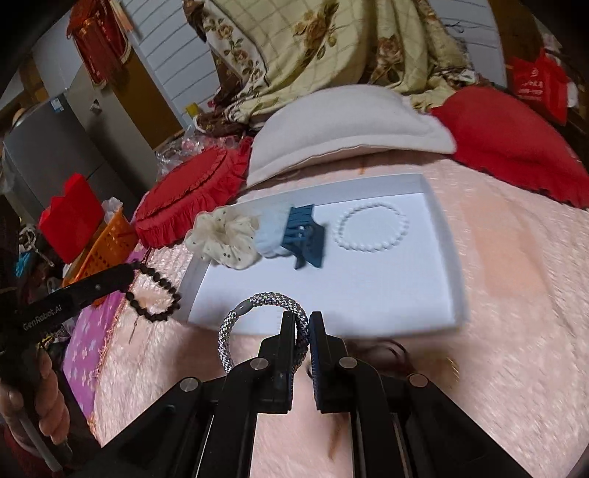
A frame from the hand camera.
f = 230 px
farther from viewpoint point (184, 180) vs the tray seen at (438, 228): Point (184, 180)
